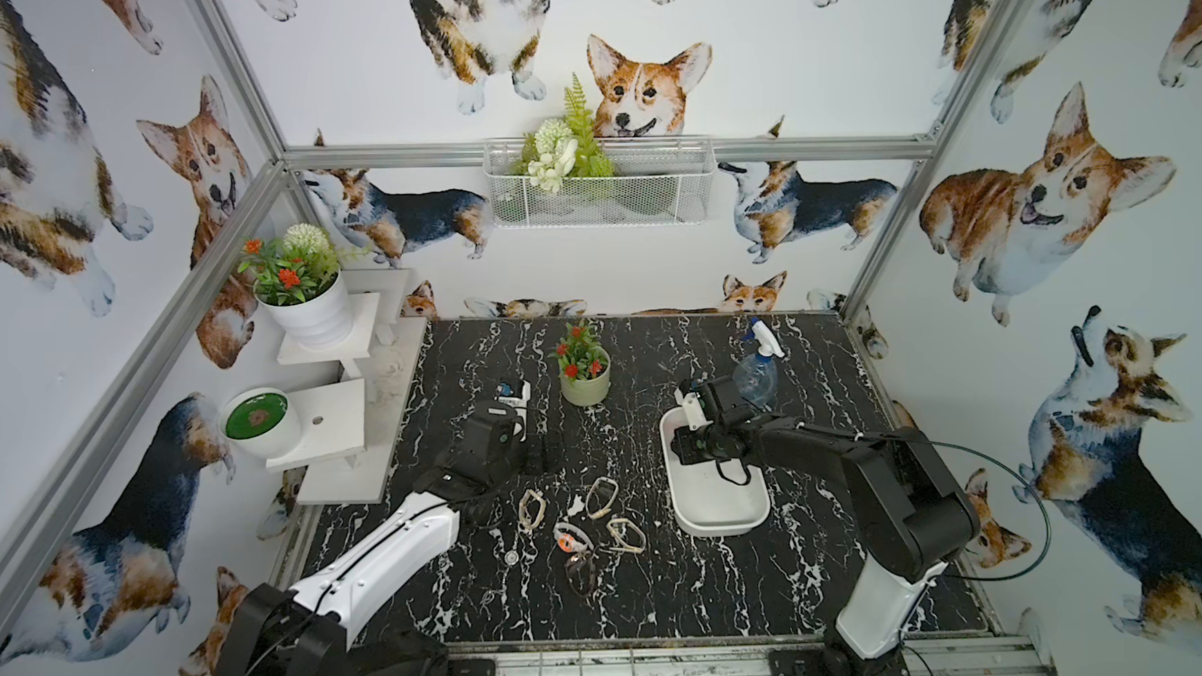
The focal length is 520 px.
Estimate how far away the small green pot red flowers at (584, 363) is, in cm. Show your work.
Opposite edges: (558, 363), (609, 363)
Physical size ≈ 10.3 cm
Apparent size = 609 - 558 = 51 px
Distance = focal length * physical size / apparent size = 520 * 10.3 / 51 = 105.0 cm
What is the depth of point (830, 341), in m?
1.202
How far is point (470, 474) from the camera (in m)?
0.654
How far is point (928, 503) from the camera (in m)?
0.502
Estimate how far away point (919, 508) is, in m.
0.502
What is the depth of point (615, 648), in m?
0.806
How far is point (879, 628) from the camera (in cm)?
60.1
